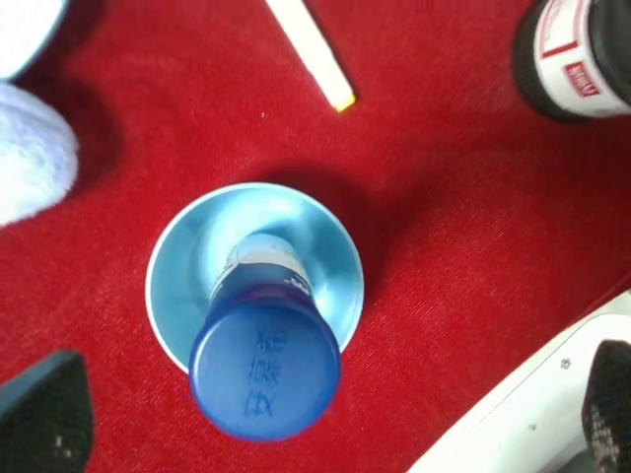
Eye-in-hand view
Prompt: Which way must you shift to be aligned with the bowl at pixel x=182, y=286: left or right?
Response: left

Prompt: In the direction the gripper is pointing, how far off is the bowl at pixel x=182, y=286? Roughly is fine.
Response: The bowl at pixel x=182, y=286: 8 inches.

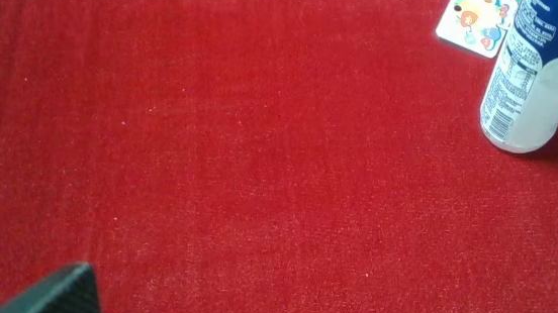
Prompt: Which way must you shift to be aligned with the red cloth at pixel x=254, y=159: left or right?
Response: left

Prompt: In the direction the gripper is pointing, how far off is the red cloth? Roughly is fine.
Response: The red cloth: 11 inches.

